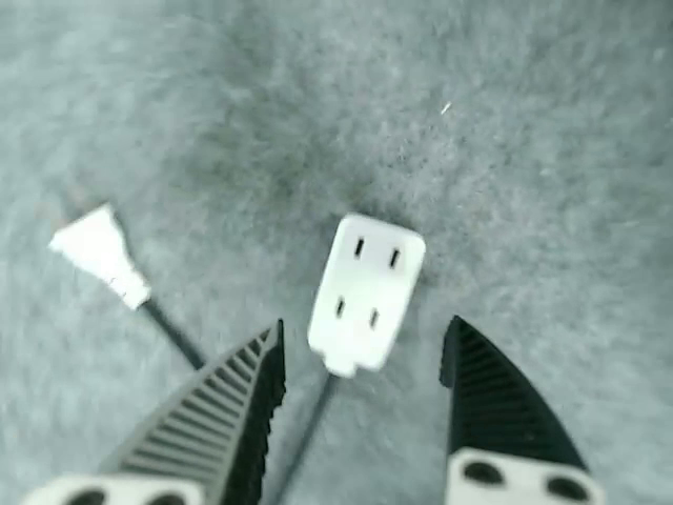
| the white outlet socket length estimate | 5.8cm |
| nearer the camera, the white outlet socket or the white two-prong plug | The white outlet socket |
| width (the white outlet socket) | 3.0cm |
